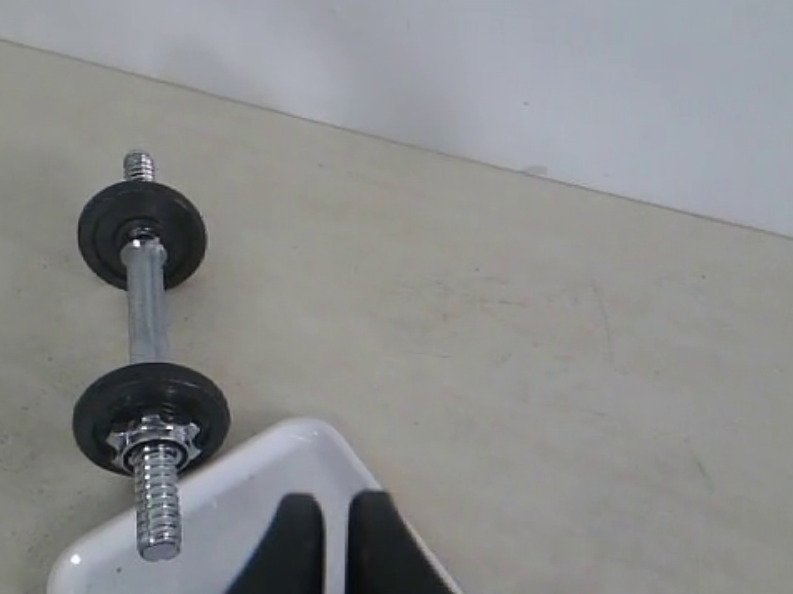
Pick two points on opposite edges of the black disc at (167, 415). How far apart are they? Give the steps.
Actual size: about 9.1 cm
Opposite edges: (73, 420), (229, 412)
Size in the image = sqrt((229 - 73)^2 + (420 - 412)^2) = 156 px
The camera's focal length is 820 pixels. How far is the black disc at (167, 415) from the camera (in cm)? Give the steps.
Distance from the camera = focal length * actual size / size in the image = 820 * 9.1 / 156 = 47.8 cm
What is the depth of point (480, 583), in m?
0.47
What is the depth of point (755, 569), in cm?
45.4
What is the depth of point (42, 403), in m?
0.58
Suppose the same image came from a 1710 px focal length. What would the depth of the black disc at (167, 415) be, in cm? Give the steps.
Distance from the camera = focal length * actual size / size in the image = 1710 * 9.1 / 156 = 99.8 cm
